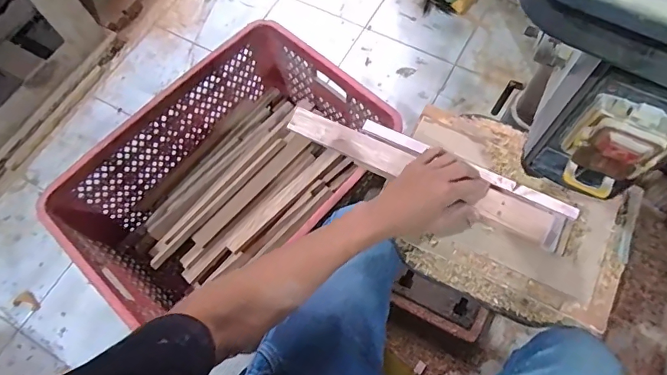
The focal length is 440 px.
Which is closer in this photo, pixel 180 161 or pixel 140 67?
pixel 180 161

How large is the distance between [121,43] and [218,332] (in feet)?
3.942

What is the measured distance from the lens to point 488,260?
1.894 feet

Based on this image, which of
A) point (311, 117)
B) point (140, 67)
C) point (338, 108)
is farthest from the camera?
point (140, 67)

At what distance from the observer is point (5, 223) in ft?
3.763

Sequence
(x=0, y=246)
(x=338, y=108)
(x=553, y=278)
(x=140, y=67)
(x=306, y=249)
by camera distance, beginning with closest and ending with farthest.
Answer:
(x=306, y=249) → (x=553, y=278) → (x=338, y=108) → (x=0, y=246) → (x=140, y=67)

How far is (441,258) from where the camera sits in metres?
0.590

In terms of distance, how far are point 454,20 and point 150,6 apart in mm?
941

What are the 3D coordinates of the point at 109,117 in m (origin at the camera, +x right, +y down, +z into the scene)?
(-0.650, -0.205, 1.286)

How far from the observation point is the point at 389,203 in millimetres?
521

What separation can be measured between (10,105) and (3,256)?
389mm

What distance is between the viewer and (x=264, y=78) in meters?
1.087

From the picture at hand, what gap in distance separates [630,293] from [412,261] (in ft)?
2.384

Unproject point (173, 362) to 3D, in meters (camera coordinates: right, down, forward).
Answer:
(-0.131, 0.144, 0.363)

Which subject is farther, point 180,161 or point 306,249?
point 180,161

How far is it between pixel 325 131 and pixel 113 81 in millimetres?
945

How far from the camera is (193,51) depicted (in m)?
1.347

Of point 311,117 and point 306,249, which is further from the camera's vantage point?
point 311,117

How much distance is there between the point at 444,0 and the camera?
4.364 feet

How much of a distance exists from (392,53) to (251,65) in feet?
1.538

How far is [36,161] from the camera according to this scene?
119.0 centimetres

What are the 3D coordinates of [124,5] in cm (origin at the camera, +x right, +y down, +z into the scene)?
(-67.4, -58.8, 142.8)

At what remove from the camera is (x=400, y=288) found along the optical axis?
981 millimetres
